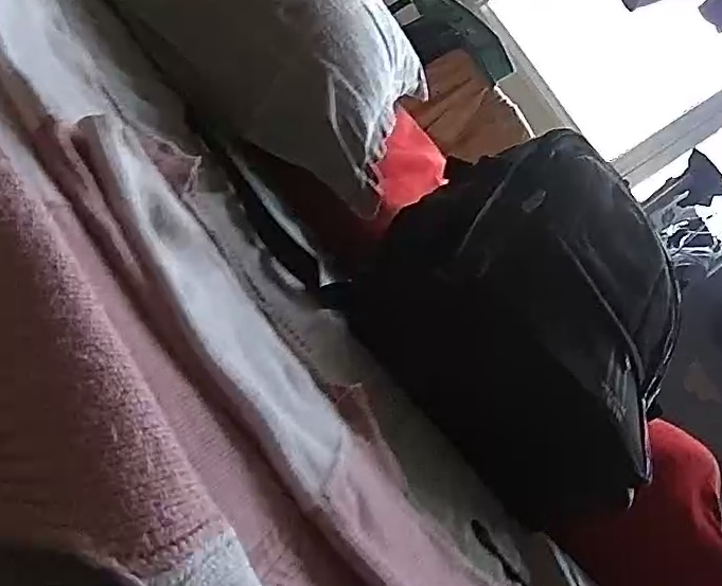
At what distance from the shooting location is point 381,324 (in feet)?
2.27

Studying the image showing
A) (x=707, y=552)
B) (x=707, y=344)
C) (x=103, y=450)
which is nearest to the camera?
(x=103, y=450)

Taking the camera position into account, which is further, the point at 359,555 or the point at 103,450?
the point at 359,555

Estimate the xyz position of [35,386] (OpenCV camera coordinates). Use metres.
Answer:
(-0.041, 0.011, 0.092)

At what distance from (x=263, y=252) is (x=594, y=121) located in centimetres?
220.5

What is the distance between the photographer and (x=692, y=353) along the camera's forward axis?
1802 millimetres

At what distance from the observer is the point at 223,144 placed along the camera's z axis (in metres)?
0.72

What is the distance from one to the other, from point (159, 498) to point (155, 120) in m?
0.54

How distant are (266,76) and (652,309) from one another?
456mm

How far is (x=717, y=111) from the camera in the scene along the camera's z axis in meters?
2.48

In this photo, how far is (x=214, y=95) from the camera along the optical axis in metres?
0.72

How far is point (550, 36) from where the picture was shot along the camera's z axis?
8.350ft

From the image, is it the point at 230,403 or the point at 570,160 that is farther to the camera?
the point at 570,160

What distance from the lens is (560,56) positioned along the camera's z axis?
100.41 inches

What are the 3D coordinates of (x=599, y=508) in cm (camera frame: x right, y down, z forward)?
(22.0, 20.0, 69.1)

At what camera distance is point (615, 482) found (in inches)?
26.41

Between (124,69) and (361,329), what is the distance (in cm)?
30.7

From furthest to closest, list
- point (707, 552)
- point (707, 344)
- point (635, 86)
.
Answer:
point (635, 86)
point (707, 344)
point (707, 552)

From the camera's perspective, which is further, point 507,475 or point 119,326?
point 507,475

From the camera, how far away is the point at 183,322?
33.6 cm

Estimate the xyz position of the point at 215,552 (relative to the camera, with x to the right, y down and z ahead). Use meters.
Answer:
(-0.021, 0.036, 0.105)

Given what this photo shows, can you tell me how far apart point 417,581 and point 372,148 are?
1.669 ft

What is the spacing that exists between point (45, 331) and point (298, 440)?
0.860 ft
